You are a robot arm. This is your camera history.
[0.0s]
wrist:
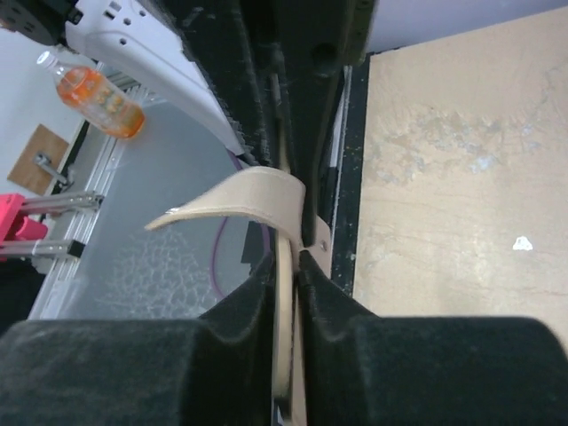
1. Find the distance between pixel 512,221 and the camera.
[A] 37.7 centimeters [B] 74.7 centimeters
A
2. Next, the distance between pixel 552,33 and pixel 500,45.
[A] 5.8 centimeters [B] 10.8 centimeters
A
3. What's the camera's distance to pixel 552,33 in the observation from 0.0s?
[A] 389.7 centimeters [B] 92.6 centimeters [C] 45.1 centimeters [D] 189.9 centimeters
C
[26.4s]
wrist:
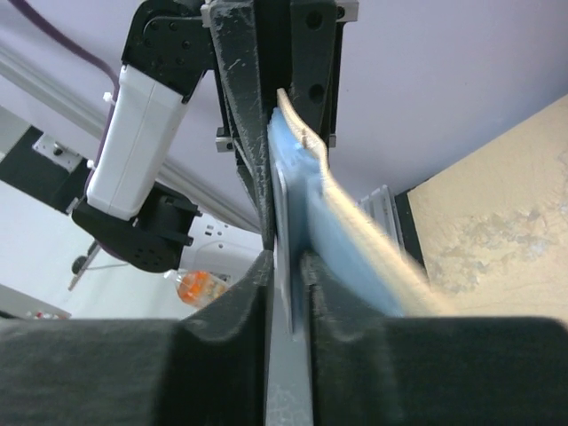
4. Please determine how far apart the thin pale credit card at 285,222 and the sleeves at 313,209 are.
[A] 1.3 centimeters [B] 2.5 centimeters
A
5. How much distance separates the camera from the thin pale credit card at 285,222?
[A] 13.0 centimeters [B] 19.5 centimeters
A
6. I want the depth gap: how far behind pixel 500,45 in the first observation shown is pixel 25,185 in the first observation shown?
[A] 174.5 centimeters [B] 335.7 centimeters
A
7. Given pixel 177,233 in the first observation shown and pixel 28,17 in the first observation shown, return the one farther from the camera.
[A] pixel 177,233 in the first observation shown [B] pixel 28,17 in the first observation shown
A
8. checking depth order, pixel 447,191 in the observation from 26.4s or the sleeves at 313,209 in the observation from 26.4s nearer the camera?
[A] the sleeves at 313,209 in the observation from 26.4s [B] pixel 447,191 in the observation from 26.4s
A
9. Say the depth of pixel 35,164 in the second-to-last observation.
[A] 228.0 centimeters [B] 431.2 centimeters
A
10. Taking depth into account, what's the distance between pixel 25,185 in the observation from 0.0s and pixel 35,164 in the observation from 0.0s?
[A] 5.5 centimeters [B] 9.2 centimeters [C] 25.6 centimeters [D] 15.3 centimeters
D
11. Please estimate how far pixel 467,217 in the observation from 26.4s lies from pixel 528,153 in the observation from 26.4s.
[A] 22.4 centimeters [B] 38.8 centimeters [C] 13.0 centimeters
C
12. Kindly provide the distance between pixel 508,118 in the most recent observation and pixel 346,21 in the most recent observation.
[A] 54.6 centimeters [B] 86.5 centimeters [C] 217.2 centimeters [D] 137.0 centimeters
A
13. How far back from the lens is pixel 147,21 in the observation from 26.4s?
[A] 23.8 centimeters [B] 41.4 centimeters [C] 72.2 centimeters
A
